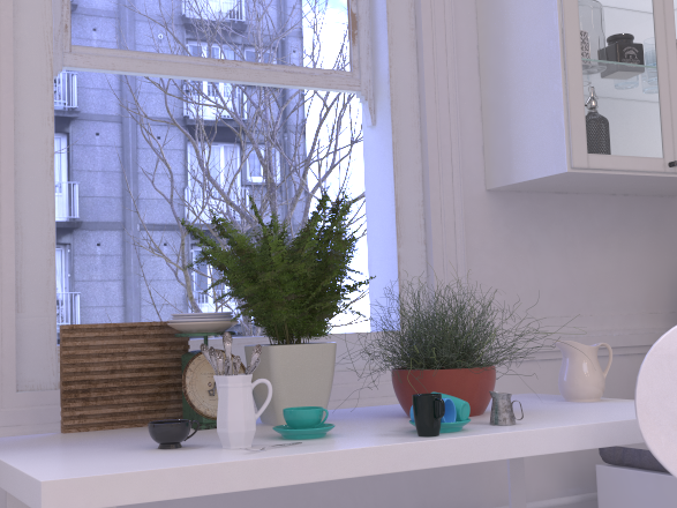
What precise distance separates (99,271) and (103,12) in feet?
11.0

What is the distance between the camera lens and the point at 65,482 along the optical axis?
1.55 m

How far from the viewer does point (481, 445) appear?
191 cm

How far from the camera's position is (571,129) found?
289 cm

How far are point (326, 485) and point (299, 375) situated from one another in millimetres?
767

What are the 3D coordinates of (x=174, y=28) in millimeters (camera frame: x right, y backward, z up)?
(-471, -2925, 649)

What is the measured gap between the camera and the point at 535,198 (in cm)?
331

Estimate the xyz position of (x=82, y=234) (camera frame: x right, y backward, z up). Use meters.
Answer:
(-1.50, -5.97, 0.11)

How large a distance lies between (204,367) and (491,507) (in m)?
1.27

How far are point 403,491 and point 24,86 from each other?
154 centimetres

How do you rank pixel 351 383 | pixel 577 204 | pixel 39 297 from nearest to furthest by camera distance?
pixel 39 297 → pixel 351 383 → pixel 577 204

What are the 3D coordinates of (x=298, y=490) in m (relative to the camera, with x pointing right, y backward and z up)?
(-0.11, -2.84, -0.65)

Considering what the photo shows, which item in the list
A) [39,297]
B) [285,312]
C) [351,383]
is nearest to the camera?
[285,312]

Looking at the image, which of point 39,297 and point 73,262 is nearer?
point 39,297

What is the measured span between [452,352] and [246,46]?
1.21 meters

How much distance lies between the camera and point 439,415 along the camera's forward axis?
1913 mm

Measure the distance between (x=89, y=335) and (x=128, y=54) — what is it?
93 centimetres

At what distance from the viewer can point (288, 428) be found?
2.02 meters

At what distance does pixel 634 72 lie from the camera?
3.03 metres

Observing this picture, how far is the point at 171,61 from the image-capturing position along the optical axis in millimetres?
2895

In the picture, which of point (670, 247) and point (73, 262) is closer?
point (670, 247)

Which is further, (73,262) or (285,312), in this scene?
(73,262)

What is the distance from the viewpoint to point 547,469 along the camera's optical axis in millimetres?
3250
